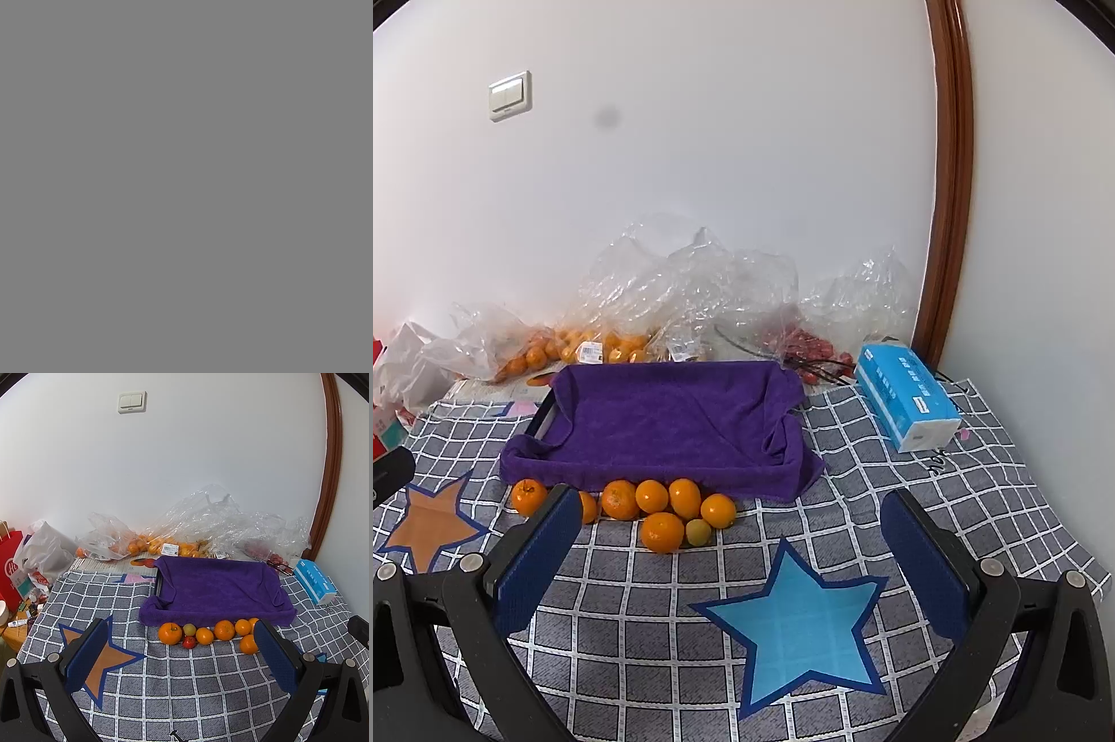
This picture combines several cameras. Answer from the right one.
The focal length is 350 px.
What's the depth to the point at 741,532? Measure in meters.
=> 0.312 meters
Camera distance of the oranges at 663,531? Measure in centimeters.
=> 28.7 centimeters
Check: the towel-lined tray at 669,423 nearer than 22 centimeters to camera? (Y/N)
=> N
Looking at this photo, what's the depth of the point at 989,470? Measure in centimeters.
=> 35.2 centimeters
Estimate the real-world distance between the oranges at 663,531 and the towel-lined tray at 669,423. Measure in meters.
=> 0.175 meters
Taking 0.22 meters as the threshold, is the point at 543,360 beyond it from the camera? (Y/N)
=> Y
